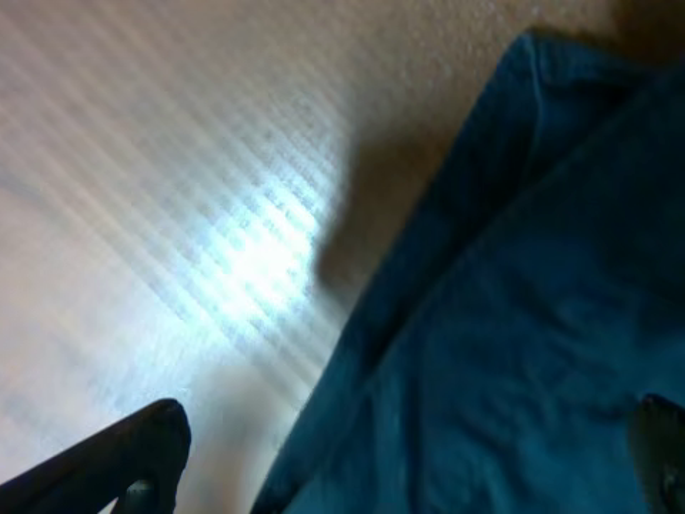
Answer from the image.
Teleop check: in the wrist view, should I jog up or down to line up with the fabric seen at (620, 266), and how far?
up: 1.2 cm
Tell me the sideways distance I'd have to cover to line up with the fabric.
right: 6.2 cm
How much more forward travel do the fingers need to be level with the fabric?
~4.8 cm
